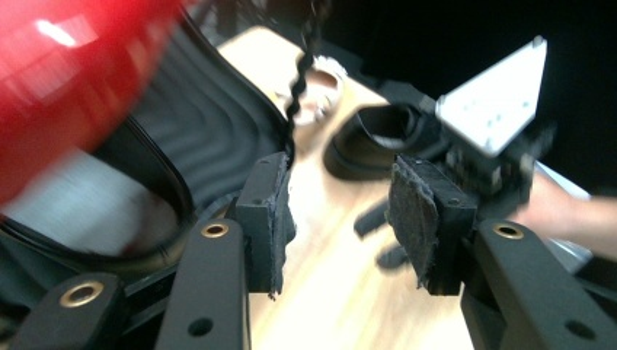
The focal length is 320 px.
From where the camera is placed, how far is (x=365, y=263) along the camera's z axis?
402mm

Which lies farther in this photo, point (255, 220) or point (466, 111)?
point (466, 111)

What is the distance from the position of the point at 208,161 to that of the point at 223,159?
0.015 meters

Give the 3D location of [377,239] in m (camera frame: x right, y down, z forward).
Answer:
(0.093, 0.087, 0.425)

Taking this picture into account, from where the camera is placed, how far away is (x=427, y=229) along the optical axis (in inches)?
3.24

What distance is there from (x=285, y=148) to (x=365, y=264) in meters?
0.179

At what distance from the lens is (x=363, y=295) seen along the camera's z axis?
37.8cm

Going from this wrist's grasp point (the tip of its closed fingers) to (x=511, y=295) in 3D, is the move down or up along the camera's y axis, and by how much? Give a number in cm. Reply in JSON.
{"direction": "down", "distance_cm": 1.9}

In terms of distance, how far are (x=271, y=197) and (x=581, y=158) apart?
64.38 inches

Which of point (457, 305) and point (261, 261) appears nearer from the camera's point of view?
point (261, 261)

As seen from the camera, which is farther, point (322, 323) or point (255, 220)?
point (322, 323)

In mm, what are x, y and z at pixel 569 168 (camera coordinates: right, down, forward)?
(1114, -28, 1336)

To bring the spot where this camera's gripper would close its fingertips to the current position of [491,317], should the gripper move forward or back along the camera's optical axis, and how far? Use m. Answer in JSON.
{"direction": "back", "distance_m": 0.044}

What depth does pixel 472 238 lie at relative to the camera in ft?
0.252

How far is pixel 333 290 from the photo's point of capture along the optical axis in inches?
14.71

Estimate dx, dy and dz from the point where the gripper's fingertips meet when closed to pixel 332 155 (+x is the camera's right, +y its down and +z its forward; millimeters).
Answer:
(24, -30, 345)

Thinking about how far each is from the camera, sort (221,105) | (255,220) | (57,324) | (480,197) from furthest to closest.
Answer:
(221,105)
(480,197)
(255,220)
(57,324)

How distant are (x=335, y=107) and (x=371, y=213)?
0.318m

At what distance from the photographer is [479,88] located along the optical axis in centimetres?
21.7

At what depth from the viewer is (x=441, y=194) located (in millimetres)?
80

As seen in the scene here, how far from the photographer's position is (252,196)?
0.080 m

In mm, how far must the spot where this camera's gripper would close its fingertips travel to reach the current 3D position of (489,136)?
156

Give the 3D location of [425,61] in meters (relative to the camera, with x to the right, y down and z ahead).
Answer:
(0.496, -0.478, 1.335)

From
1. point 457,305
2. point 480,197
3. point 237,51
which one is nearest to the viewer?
point 480,197

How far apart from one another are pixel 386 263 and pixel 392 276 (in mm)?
167

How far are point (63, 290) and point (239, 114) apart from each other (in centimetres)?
30.6

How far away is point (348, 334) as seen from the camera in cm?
35.0
